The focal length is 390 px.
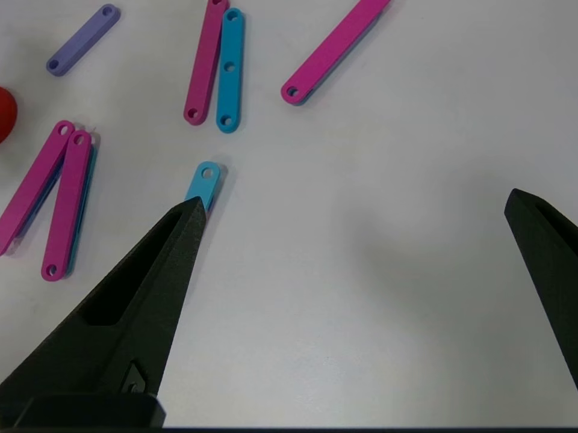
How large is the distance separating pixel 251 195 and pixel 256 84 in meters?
0.099

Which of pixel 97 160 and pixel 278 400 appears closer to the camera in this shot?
pixel 278 400

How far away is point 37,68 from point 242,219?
0.871 feet

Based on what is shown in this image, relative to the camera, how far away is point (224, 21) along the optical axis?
35.5 centimetres

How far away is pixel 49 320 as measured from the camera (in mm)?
332

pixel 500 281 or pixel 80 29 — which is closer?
pixel 500 281

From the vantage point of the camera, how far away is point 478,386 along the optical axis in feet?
0.807

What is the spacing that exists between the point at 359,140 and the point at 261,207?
0.094m

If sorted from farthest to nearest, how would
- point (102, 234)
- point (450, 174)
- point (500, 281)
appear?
point (102, 234)
point (450, 174)
point (500, 281)

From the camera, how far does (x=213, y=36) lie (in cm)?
35.3

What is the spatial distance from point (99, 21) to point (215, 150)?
18.1 cm

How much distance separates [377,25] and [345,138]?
0.106 m

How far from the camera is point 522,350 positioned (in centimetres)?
24.5

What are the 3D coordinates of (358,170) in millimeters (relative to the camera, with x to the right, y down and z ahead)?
(55, -36, 302)

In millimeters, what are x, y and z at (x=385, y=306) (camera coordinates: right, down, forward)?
(69, 64, 273)

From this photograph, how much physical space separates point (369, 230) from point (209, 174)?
5.35 inches

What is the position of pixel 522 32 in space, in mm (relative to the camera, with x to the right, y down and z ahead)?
(188, -148, 299)

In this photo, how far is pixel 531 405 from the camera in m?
0.236

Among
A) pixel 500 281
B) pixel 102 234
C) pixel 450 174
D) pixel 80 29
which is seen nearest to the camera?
pixel 500 281

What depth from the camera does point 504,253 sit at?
0.862ft

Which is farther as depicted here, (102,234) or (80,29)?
(80,29)

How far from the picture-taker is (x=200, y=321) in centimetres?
30.2

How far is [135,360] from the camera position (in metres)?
0.083
